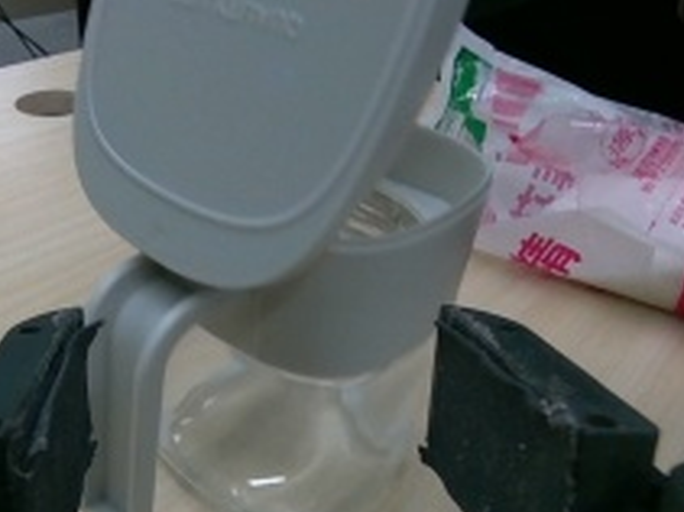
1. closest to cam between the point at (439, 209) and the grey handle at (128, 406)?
the grey handle at (128, 406)
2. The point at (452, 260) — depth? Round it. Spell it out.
seventeen centimetres
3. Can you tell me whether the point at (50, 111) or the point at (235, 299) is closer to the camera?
the point at (235, 299)
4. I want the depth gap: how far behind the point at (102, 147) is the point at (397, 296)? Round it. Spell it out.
two centimetres
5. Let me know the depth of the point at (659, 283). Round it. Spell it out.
thirty-two centimetres
